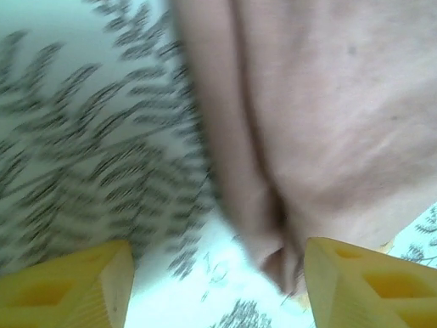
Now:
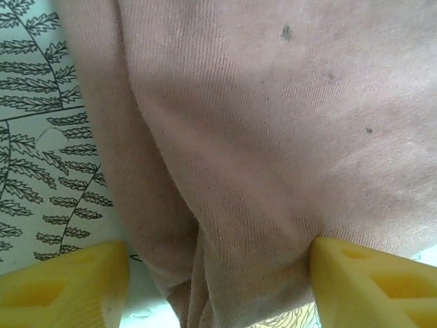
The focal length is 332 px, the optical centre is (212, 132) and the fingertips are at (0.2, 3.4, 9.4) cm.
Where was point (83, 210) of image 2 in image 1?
[200, 204]
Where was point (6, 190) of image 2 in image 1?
[144, 196]
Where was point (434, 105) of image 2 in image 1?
[431, 95]
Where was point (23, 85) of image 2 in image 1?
[153, 104]
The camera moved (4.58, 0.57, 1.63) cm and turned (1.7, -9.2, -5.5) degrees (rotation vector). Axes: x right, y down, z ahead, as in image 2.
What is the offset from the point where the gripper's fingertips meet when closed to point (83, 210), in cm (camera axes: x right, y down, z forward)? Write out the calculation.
In image 1: (200, 204)
Lens distortion: small
Corrected for the turn = (200, 204) rotated by (-1.7, 9.2, 5.5) degrees = (246, 216)
Shift in x = 246 − 83 = 163 px
Pixels from centre = 246 − 212 = 34 px
Depth = (focal length × move right − pixels from centre × move ahead) ÷ shift = (332 × 4.58 − 34 × 1.63) ÷ 163 = (1520.56 − 55.42) ÷ 163 = 1465.14 ÷ 163 = 9.0 cm
Right of the camera = (x − centre x) × depth ÷ focal length = (83 − 212) × 9.0 ÷ 332 = -3.5 cm
Down from the camera = (y − centre y) × depth ÷ focal length = (210 − 132) × 9.0 ÷ 332 = 2.1 cm
Offset = (right, down, depth) − fingertips = (-3.5, 2.1, 9.0) − (0.2, 3.4, 9.4) = (-3.7, -1.3, -0.4) cm
If I closed now, would that point be between the fingertips? maybe
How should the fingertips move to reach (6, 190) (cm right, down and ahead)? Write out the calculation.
In image 1: (144, 196)
Lens distortion: small
Corrected for the turn = (144, 196) rotated by (-1.7, 9.2, 5.5) degrees = (192, 201)
Shift in x = 192 − 6 = 186 px
Pixels from centre = 192 − 212 = -20 px
Depth = (focal length × move right − pixels from centre × move ahead) ÷ shift = (332 × 4.58 − (-20) × 1.63) ÷ 186 = (1520.56 − (-32.6)) ÷ 186 = 1553.16 ÷ 186 = 8.4 cm
Right of the camera = (x − centre x) × depth ÷ focal length = (6 − 212) × 8.4 ÷ 332 = -5.2 cm
Down from the camera = (y − centre y) × depth ÷ focal length = (190 − 132) × 8.4 ÷ 332 = 1.5 cm
Offset = (right, down, depth) − fingertips = (-5.2, 1.5, 8.4) − (0.2, 3.4, 9.4) = (-5.4, -1.9, -1.0) cm
If I closed now, would that point be between the fingertips? no
